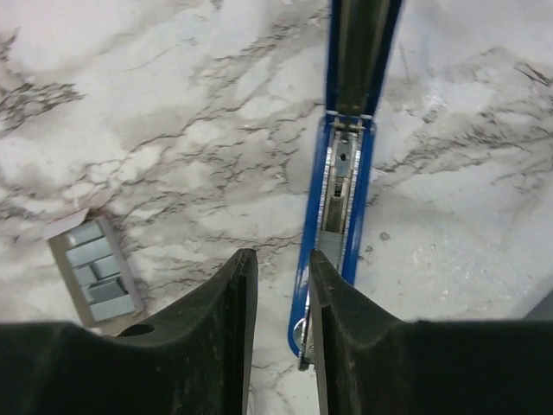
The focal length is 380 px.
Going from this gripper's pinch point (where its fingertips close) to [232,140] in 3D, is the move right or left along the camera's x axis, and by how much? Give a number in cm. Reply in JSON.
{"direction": "left", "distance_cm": 2.8}

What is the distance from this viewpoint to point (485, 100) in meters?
0.197

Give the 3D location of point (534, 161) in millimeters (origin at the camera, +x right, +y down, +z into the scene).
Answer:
(142, -25, 197)

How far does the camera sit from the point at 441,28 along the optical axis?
196 mm

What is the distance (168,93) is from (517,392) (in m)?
0.234

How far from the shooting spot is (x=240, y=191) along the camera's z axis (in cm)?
23.2

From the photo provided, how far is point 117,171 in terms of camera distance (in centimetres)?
24.6

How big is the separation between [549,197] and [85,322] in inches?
12.00

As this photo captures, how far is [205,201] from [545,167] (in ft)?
0.647

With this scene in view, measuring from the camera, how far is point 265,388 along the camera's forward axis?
25.2cm

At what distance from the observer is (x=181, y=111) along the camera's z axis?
23.1 cm

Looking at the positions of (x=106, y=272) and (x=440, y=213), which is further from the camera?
(x=106, y=272)

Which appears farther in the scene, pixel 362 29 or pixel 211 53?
pixel 211 53

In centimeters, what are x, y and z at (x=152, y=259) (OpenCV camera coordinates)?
(-8.2, 3.5, 25.2)

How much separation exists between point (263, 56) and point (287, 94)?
25 mm

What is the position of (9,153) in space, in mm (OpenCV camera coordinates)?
(-179, -36, 259)

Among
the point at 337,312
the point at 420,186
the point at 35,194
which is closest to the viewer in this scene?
the point at 337,312

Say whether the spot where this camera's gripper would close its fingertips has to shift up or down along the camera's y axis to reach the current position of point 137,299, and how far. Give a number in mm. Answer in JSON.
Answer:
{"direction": "down", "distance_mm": 42}

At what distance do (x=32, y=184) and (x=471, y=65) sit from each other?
0.284m

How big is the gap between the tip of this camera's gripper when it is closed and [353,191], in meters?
0.062

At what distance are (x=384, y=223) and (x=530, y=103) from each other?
0.101 meters

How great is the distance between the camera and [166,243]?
24.8cm

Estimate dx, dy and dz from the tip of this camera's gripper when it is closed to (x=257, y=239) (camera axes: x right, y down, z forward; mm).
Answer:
(-14, 1, 87)

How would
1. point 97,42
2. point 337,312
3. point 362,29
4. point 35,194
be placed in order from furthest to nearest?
point 35,194 → point 97,42 → point 362,29 → point 337,312

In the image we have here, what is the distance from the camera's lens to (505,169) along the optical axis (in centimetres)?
20.1

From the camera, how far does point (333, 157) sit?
18.8 centimetres
